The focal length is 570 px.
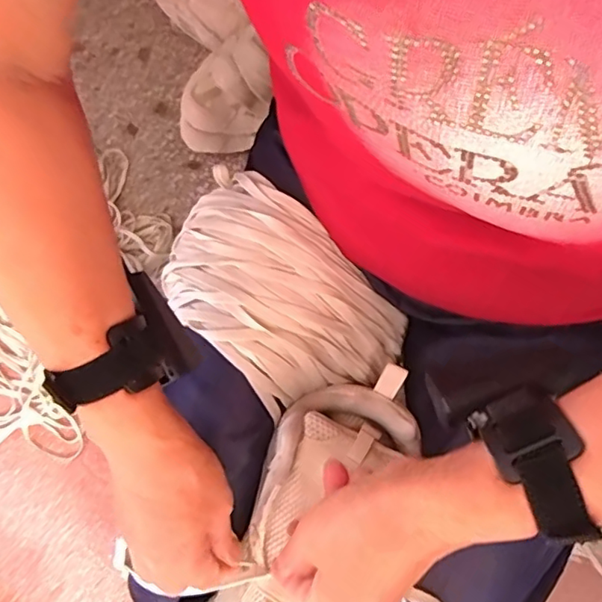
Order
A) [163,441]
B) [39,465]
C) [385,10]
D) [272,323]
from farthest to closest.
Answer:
1. [39,465]
2. [272,323]
3. [163,441]
4. [385,10]

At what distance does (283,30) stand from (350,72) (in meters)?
0.037

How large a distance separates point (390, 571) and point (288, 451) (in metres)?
0.126

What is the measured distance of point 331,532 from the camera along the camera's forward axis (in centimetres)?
26.6

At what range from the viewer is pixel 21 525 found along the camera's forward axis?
768mm

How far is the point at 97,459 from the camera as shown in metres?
0.795

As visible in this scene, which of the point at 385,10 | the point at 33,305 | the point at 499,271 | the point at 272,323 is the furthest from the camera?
the point at 272,323

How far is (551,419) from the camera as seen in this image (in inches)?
9.68

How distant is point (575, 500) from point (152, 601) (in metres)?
0.312

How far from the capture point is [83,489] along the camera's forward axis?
780mm

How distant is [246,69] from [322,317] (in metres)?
0.571

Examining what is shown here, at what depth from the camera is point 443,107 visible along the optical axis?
0.179 metres

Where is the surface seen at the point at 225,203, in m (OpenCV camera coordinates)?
(-0.056, -0.072, 0.419)

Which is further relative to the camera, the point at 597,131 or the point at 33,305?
the point at 33,305

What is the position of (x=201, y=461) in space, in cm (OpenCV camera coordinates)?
(-5.5, 8.9, 31.3)

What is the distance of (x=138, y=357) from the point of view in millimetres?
286

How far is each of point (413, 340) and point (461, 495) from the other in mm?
217

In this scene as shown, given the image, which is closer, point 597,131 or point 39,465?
point 597,131

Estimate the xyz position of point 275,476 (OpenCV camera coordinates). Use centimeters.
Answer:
(-1.6, 11.4, 36.8)

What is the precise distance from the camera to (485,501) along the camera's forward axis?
0.237 m

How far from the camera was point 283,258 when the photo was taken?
0.393 meters

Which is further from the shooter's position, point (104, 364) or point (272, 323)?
point (272, 323)

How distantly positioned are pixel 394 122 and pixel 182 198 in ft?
2.546
